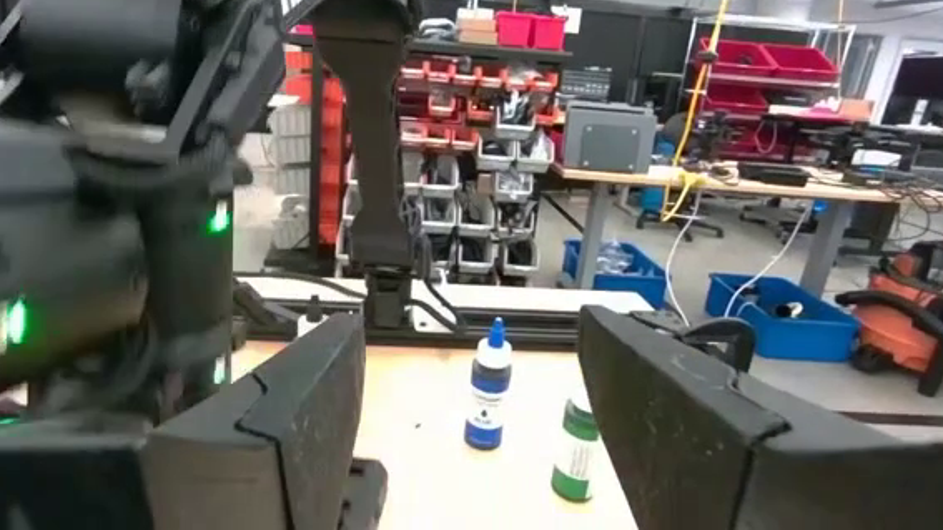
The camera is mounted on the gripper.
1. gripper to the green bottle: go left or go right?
Right
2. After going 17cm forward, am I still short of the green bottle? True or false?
True
